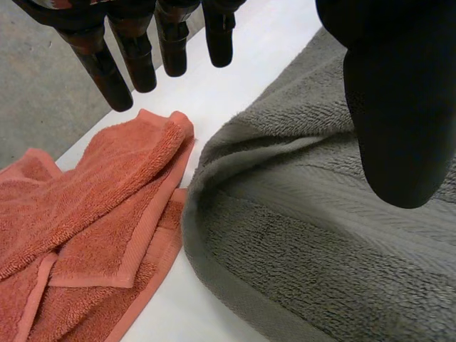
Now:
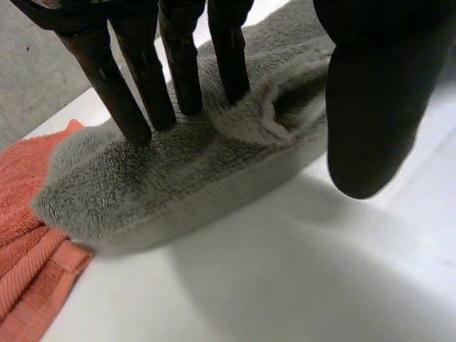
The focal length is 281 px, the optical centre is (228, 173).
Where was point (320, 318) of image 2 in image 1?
[385, 206]
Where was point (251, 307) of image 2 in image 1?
[335, 207]
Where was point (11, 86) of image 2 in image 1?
[78, 87]
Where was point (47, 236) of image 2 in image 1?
[163, 186]
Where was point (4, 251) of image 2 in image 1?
[137, 197]
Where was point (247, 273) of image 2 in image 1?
[328, 188]
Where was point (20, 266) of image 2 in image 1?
[152, 205]
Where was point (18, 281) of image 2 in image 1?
[155, 214]
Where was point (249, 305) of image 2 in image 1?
[333, 206]
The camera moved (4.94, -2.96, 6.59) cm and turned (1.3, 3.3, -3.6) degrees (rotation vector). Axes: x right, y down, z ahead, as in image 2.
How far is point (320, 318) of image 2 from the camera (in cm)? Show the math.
In image 1: (385, 206)
Lens distortion: small
Without the rotation = (385, 206) rotated by (-1.3, -3.3, 3.6) degrees = (362, 220)
Disparity in y = 220 - 318 = -98 px
Pixels from centre = 220 - 173 = 47 px
Depth = (focal length * move down - pixels from centre * move ahead) / disparity = (281 * (-2.96) - 47 * 6.59) / (-98) = (-831.76 - 309.73) / (-98) = -1141.49 / (-98) = 11.6 cm
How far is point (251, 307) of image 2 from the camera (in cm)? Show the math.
In image 1: (335, 207)
Lens distortion: small
Without the rotation = (335, 207) rotated by (-1.3, -3.3, 3.6) degrees = (315, 219)
Disparity in y = 219 - 307 = -88 px
Pixels from centre = 219 - 173 = 46 px
Depth = (focal length * move down - pixels from centre * move ahead) / disparity = (281 * (-2.96) - 46 * 6.59) / (-88) = (-831.76 - 303.14) / (-88) = -1134.9 / (-88) = 12.9 cm
